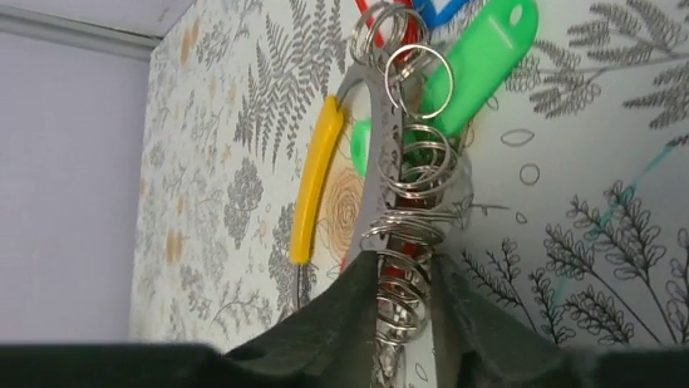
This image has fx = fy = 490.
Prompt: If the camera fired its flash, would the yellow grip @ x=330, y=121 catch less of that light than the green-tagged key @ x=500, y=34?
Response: Yes

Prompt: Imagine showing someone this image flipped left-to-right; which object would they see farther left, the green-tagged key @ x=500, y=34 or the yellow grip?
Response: The green-tagged key

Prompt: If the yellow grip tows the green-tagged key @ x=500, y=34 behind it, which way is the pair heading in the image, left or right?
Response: Left

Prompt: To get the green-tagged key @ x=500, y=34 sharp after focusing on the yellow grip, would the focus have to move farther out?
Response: No

